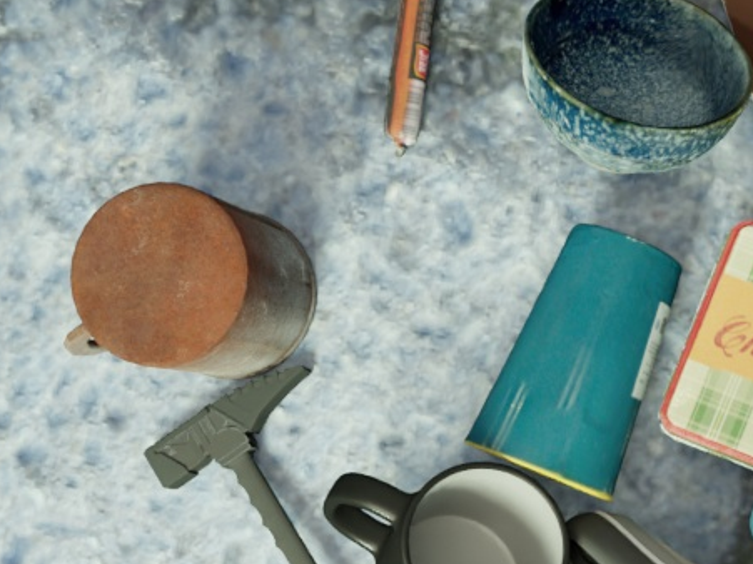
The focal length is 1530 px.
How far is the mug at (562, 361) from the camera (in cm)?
74.9
